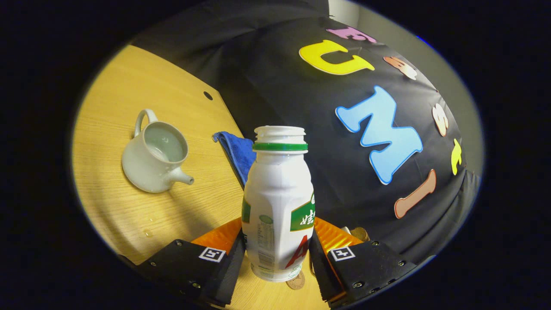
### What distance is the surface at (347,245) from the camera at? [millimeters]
roughly 67 millimeters

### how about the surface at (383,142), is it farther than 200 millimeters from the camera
yes

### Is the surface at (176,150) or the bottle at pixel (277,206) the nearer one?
the bottle at pixel (277,206)

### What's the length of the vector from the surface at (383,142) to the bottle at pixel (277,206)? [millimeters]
roughly 509 millimeters

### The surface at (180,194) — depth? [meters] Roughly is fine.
roughly 0.18 meters

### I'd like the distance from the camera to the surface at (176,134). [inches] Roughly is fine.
roughly 5 inches

